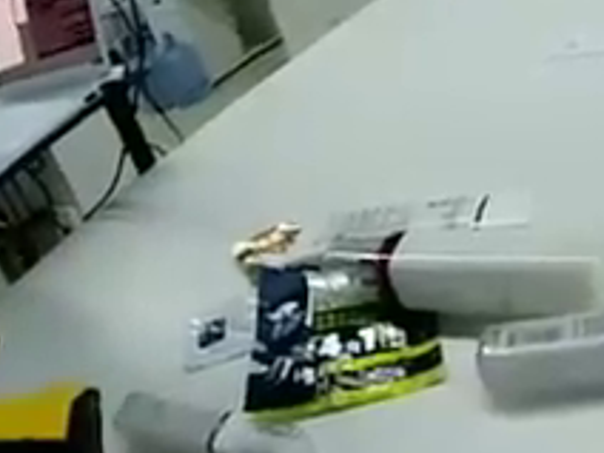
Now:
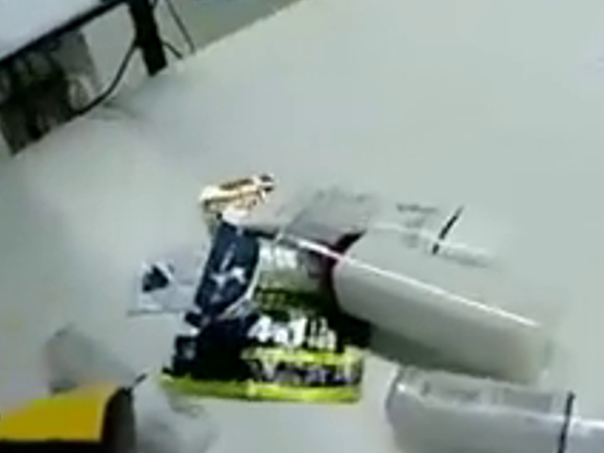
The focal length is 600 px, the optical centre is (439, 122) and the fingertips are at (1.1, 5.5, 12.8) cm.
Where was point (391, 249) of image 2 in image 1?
[436, 238]
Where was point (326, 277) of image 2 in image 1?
[382, 279]
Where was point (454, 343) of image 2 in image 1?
[521, 299]
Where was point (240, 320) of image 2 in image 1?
[307, 344]
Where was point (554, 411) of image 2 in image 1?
out of view
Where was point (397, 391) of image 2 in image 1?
[483, 355]
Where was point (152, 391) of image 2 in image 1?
[240, 428]
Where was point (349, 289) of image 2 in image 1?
[407, 281]
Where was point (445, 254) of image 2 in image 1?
[487, 229]
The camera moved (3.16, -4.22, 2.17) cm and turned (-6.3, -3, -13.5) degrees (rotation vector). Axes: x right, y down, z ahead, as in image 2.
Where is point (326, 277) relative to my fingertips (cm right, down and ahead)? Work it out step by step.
Match in image 1: (382, 279)
Lens distortion: small
Without the rotation = (382, 279) rotated by (6.3, 3, 13.5) degrees = (388, 197)
Disparity in y = 197 - 277 = -80 px
Pixels from centre = 197 - 122 = 75 px
Depth = (focal length · move down - pixels from centre · move ahead) / disparity = (600 · (-4.22) - 75 · 2.17) / (-80) = (-2532 - 162.75) / (-80) = -2694.75 / (-80) = 33.7 cm
Right of the camera ≈ -6.6 cm
Down from the camera ≈ 9.0 cm
Offset = (right, down, depth) - fingertips = (-6.6, 9.0, 33.7) - (1.1, 5.5, 12.8) = (-7.7, 3.5, 20.9) cm
Is that point where the fingertips would close? no
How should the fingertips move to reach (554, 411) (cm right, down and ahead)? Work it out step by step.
Match in image 1: out of view, so can't triangulate
Depth ≈ 23.2 cm
Right of the camera ≈ 4.9 cm
Down from the camera ≈ 12.4 cm
Offset = (right, down, depth) - fingertips = (4.9, 12.4, 23.2) - (1.1, 5.5, 12.8) = (3.8, 6.9, 10.4) cm
Is that point where the fingertips would close? no
